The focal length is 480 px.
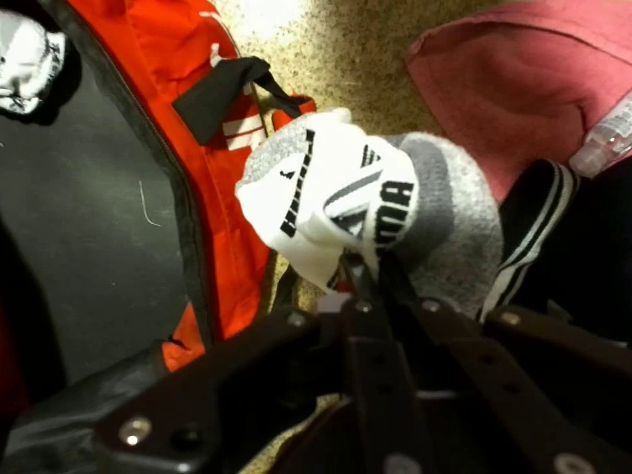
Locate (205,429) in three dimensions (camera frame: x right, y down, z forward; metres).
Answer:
(-0.020, 0.035, 0.086)

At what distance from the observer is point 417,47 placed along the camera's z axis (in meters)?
0.42

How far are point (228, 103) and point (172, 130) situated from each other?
0.159ft

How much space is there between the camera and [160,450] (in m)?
0.08

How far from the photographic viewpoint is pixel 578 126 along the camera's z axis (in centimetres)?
44.9

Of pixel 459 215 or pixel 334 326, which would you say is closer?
pixel 334 326

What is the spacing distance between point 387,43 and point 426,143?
29.6 cm

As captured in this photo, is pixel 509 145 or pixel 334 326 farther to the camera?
pixel 509 145

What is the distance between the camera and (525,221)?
0.45 m

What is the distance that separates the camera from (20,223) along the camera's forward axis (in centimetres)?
47.0

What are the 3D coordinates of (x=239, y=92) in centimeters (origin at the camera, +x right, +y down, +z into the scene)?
(-6.1, -11.6, 38.4)

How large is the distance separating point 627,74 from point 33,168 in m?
0.55

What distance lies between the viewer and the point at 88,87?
0.44m

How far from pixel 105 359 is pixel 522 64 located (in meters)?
0.50

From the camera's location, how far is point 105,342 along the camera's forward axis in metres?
0.50

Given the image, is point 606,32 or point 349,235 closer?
point 349,235

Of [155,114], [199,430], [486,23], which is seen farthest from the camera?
[486,23]

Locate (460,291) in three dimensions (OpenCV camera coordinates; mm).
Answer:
(50, 19, 173)

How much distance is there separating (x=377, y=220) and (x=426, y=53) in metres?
0.32

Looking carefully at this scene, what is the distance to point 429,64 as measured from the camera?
0.43 metres

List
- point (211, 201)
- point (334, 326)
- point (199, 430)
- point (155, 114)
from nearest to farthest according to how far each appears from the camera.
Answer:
point (199, 430), point (334, 326), point (155, 114), point (211, 201)

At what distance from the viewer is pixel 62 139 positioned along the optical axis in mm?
451

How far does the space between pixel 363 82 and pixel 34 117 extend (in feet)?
1.03
